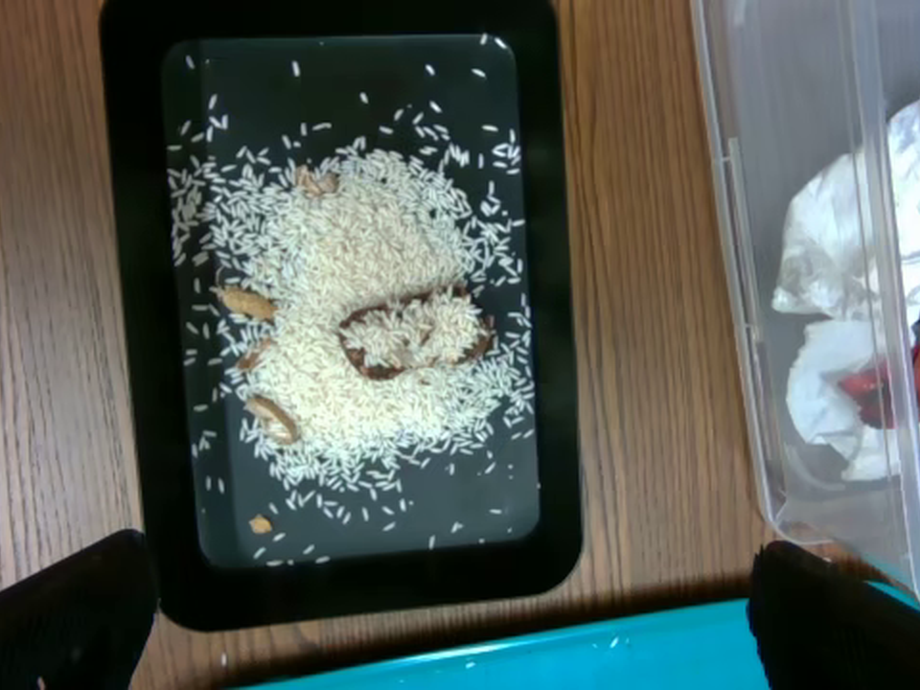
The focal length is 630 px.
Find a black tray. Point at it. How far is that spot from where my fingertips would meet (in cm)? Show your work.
Where the fingertips would meet: at (451, 568), depth ≈ 9.5 cm
Black tray: at (188, 50), depth ≈ 28.3 cm
Forward = object depth - fingertip depth = 28.3 - 9.5 = 18.8 cm
Right of the fingertips ≈ -12.2 cm
Down from the fingertips ≈ -17.0 cm
Total distance = sqrt(forward^2 + right^2 + down^2) = sqrt(18.8^2 + (-12.2)^2 + (-17.0)^2) = 28.1 cm
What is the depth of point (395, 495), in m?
0.304
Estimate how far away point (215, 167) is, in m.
0.287
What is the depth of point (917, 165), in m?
0.299
